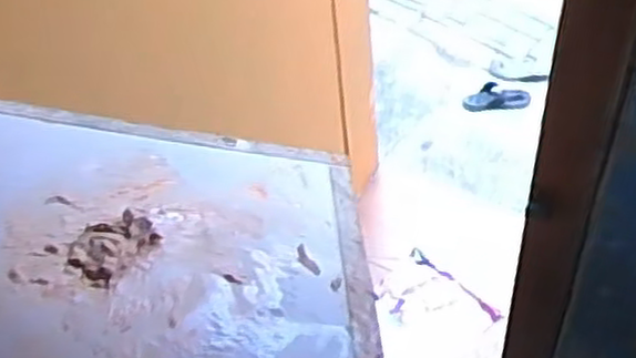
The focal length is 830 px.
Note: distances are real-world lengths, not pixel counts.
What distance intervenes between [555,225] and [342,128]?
6.159 feet

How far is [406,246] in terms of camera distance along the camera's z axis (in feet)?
9.076

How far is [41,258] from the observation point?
573 mm

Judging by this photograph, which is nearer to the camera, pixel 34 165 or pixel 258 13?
pixel 34 165

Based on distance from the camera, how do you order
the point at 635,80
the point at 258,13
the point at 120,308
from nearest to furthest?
1. the point at 635,80
2. the point at 120,308
3. the point at 258,13

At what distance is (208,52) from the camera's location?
1.829 meters

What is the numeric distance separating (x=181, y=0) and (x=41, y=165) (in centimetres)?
111.2

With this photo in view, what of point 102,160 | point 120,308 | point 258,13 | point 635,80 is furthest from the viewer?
point 258,13

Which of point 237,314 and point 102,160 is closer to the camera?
point 237,314

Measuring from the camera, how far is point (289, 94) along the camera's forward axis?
214.7 cm

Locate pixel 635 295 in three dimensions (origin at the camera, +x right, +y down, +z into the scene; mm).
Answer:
(240, 88, 613)

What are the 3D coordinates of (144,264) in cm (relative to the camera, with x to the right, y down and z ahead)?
(-12.3, 6.1, 59.1)

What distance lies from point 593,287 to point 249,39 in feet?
4.671

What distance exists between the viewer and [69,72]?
1.423 metres

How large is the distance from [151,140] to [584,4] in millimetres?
404

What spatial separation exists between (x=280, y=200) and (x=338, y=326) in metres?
0.146

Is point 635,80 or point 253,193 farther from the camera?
point 253,193

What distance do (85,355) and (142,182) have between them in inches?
7.46

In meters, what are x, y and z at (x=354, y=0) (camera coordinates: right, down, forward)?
(0.101, -0.491, 2.288)

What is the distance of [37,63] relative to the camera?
1338 mm

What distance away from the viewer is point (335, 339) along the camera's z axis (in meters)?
0.579

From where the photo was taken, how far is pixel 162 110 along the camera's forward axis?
1713 mm

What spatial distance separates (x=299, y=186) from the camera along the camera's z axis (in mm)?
714
